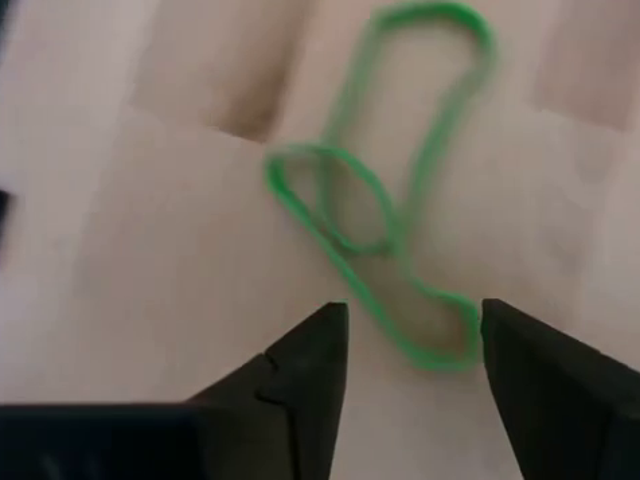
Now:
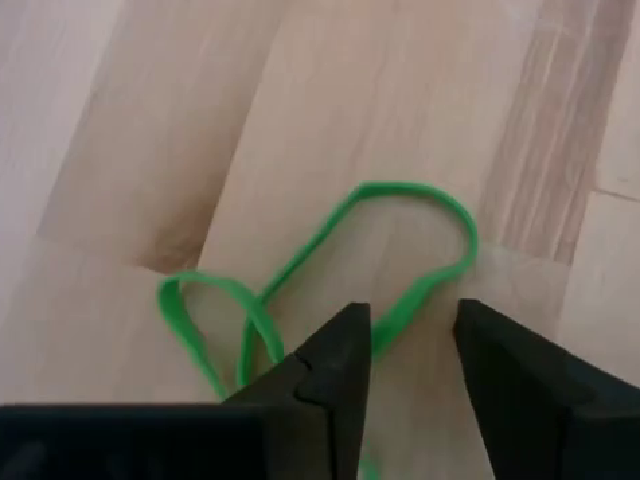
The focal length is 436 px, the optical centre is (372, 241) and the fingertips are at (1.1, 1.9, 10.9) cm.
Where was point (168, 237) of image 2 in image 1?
[246, 105]
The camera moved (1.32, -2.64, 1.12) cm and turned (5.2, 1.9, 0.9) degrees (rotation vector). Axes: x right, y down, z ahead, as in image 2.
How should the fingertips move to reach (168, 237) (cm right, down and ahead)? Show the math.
Same point in image 1: (246, 105)
Lens distortion: small
Corrected for the turn = (246, 105) rotated by (-5.2, -1.9, -0.9) degrees = (232, 148)
Shift in y = 148 - 237 = -89 px
Pixels from centre = 148 - 241 = -93 px
Depth = (focal length * move down - pixels from centre * move ahead) / shift = (436 * (-2.64) - (-93) * 1.12) / (-89) = (-1151.04 - (-104.16)) / (-89) = -1046.88 / (-89) = 11.8 cm
Right of the camera = (x - centre x) * depth / focal length = (168 - 372) * 11.8 / 436 = -5.5 cm
Down from the camera = (y - centre y) * depth / focal length = (237 - 241) * 11.8 / 436 = -0.1 cm
Offset = (right, down, depth) - fingertips = (-5.5, -0.1, 11.8) - (1.1, 1.9, 10.9) = (-6.6, -2.0, 0.9) cm
Is that point where the fingertips would close? no
